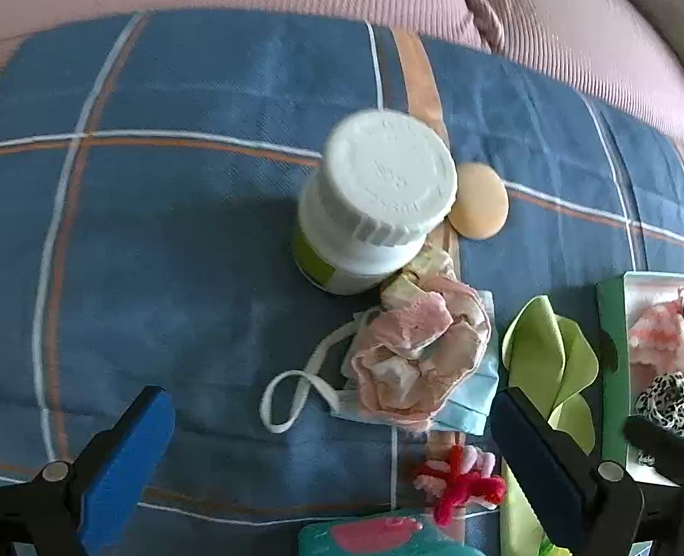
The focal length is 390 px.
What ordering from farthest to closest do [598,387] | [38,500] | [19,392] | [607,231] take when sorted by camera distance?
1. [607,231]
2. [598,387]
3. [19,392]
4. [38,500]

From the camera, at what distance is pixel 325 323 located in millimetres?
203

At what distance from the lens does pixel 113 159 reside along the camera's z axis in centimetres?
19.2

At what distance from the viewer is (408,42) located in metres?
0.28

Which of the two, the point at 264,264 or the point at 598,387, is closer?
the point at 264,264

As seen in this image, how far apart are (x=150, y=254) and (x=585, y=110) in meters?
0.40

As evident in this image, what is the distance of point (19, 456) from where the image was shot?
0.14m

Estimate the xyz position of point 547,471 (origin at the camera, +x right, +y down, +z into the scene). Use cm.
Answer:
(4.9, 4.6, 7.3)

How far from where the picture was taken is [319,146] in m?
0.23

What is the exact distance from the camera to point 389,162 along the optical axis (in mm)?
129

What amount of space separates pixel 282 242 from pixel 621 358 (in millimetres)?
241

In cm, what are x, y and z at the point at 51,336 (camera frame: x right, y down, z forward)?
(-15.6, 3.1, 16.2)

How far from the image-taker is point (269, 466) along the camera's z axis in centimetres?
17.8

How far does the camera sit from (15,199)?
0.560 feet

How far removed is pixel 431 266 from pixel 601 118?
30.3cm

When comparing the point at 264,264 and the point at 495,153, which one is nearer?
the point at 264,264

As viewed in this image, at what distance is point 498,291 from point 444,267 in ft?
0.20
